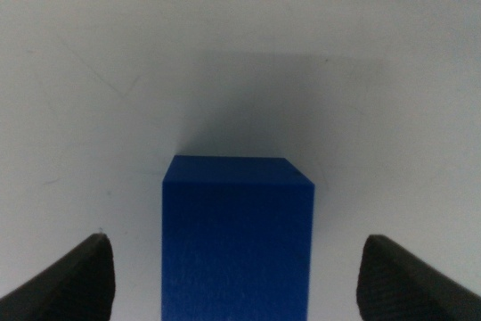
[request] Forward gap along the gripper's axis between gripper tips and the blue cube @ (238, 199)?
[reply] 2.9 centimetres
[request] Need to align with the blue cube: what's my horizontal and vertical correction?
[reply] 0.2 centimetres right / 0.8 centimetres up
